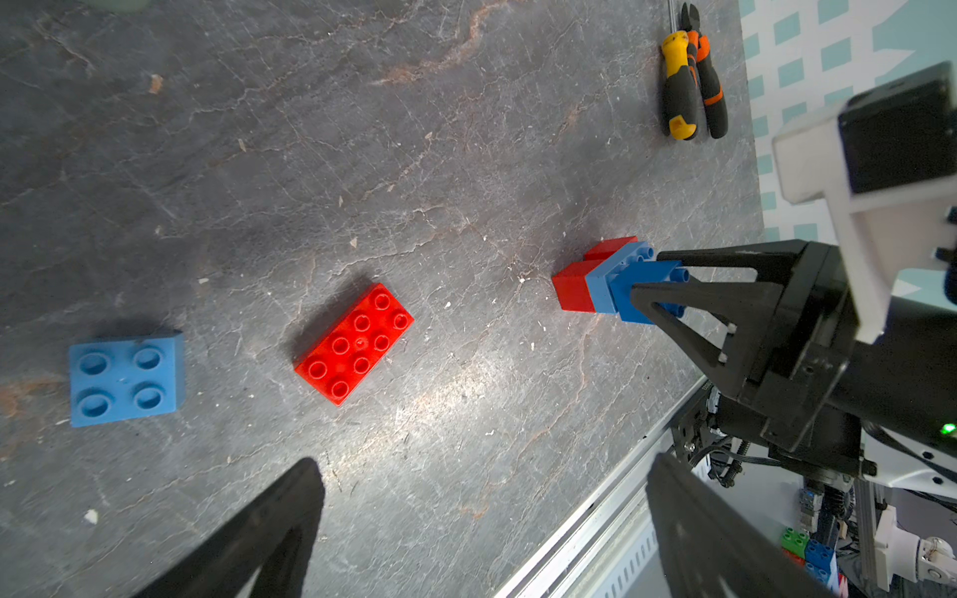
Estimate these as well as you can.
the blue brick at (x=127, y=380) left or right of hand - Left.
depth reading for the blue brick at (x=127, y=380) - 0.143 meters.
